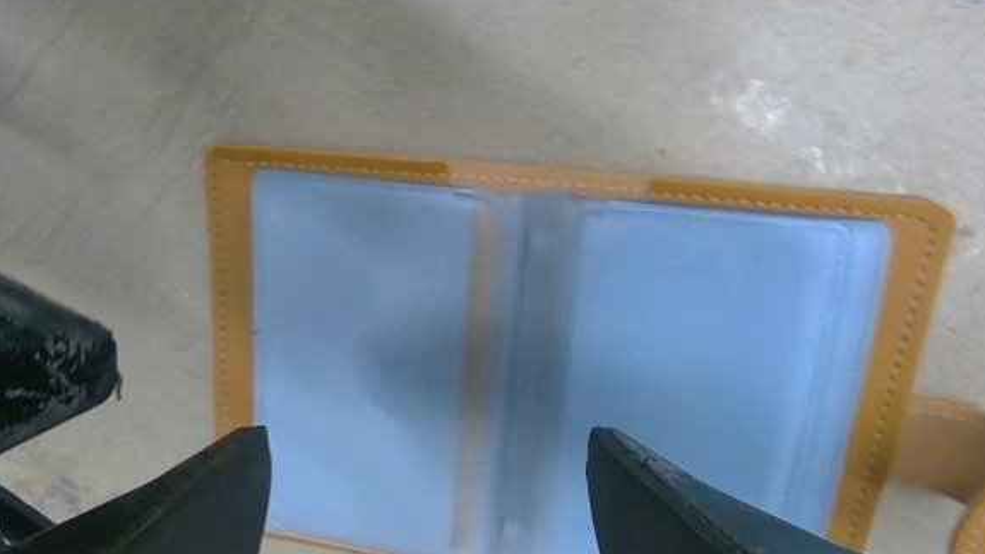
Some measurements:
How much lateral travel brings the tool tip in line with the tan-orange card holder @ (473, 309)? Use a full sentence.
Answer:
The horizontal offset in the image from the tool tip to the tan-orange card holder is 1.1 centimetres right.
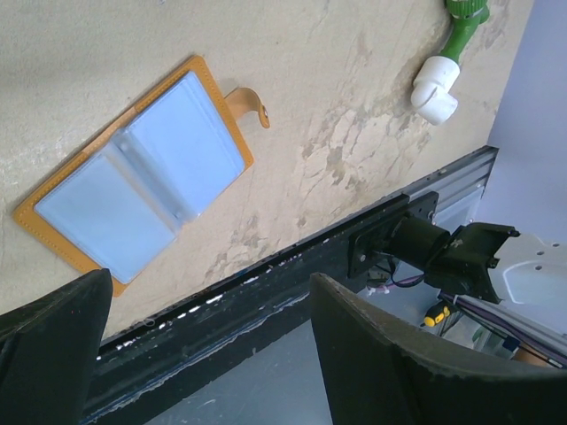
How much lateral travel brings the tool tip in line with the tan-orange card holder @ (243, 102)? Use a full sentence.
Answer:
The horizontal offset in the image from the tool tip to the tan-orange card holder is 1.9 centimetres right.
